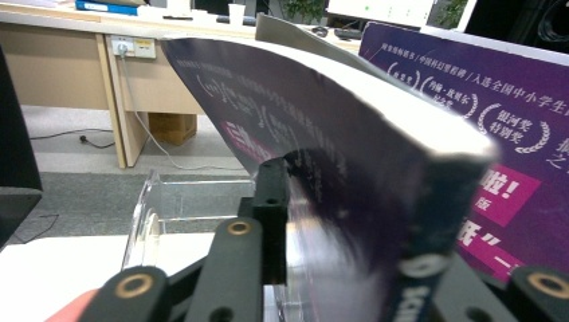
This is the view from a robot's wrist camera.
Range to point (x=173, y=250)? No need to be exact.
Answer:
0.3 m or so.
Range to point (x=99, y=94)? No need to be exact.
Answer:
1.3 m or so.
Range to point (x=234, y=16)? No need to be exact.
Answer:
1.4 m or so.
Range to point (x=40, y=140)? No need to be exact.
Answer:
1.7 m or so.
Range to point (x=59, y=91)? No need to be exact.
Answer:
1.3 m or so.
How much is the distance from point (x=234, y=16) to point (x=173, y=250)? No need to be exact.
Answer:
It comes to 1.3 m.
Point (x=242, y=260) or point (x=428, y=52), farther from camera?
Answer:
point (x=428, y=52)
